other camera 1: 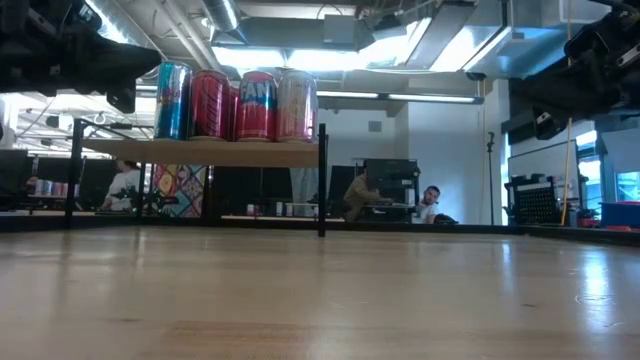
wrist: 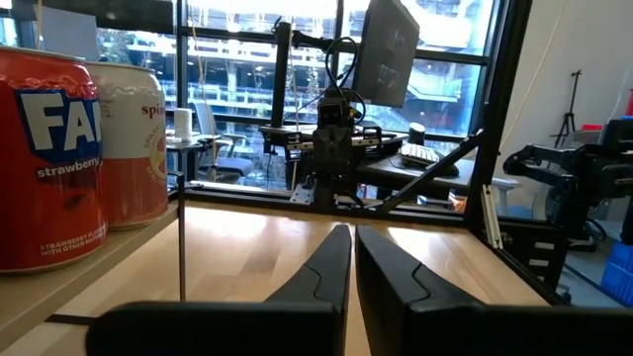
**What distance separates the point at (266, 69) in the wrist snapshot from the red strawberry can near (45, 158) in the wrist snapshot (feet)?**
Around 11.0 ft.

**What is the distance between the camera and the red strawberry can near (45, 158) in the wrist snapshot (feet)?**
Around 0.5 ft.

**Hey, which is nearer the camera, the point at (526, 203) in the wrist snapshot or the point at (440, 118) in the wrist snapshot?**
The point at (526, 203) in the wrist snapshot.

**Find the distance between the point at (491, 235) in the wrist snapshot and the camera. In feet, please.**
Around 2.3 ft.

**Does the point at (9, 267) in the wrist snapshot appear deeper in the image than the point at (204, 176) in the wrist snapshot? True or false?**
False.

